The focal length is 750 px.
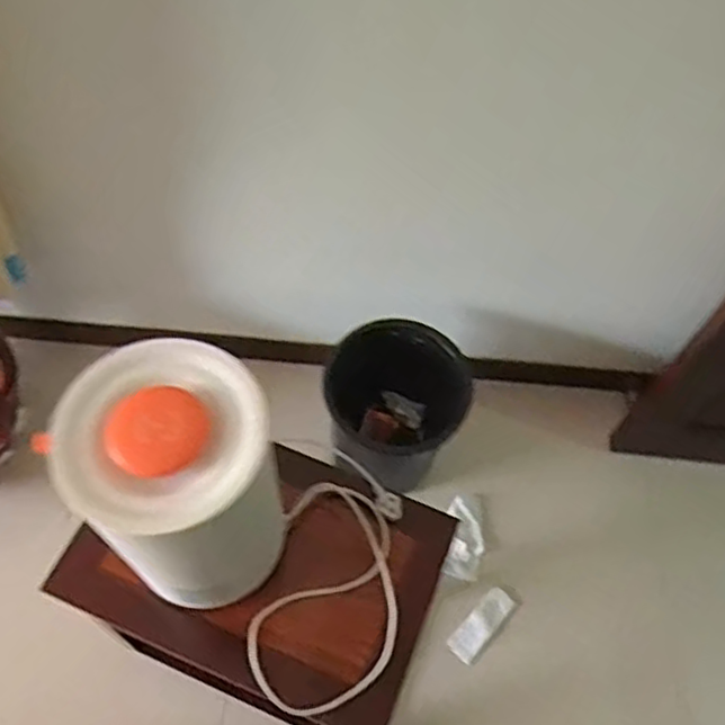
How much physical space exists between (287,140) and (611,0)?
2.132 feet

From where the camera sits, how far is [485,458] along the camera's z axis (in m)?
1.446

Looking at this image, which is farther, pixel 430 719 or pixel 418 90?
pixel 418 90

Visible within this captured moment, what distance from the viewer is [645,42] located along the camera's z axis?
137.5 centimetres

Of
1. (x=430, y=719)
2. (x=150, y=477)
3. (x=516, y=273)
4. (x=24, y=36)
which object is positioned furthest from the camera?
(x=516, y=273)

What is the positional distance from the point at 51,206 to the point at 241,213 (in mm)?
344

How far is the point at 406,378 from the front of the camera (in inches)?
55.54

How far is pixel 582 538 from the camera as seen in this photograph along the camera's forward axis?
1343mm

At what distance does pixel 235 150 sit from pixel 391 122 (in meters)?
0.311

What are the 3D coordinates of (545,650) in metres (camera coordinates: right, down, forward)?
(0.316, 0.496, 1.295)

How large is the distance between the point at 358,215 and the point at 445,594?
0.773 metres

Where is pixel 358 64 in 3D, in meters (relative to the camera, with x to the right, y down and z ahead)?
(-0.007, -0.557, 1.405)

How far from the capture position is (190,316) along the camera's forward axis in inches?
60.34

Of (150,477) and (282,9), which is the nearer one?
(150,477)

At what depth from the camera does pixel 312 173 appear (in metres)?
1.498

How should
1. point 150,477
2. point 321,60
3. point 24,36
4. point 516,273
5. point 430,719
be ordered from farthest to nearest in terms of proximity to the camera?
1. point 516,273
2. point 321,60
3. point 430,719
4. point 24,36
5. point 150,477

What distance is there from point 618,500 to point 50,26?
120.6 centimetres

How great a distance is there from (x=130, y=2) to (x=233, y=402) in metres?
0.769

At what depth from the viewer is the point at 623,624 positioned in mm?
1309

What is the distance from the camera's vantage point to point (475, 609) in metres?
1.309

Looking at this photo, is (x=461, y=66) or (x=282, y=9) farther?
(x=461, y=66)

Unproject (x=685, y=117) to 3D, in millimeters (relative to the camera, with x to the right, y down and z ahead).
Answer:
(598, -454, 1391)

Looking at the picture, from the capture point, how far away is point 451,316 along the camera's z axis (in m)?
1.619
